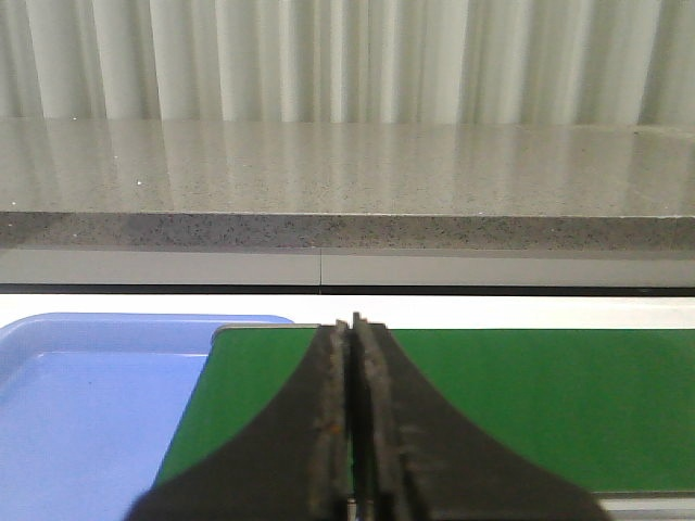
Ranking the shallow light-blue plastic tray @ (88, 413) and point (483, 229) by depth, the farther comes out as point (483, 229).
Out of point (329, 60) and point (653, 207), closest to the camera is point (653, 207).
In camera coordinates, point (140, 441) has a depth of three hundred seventy-six millimetres.
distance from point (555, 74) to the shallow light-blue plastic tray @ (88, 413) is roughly nine hundred eighty-two millimetres
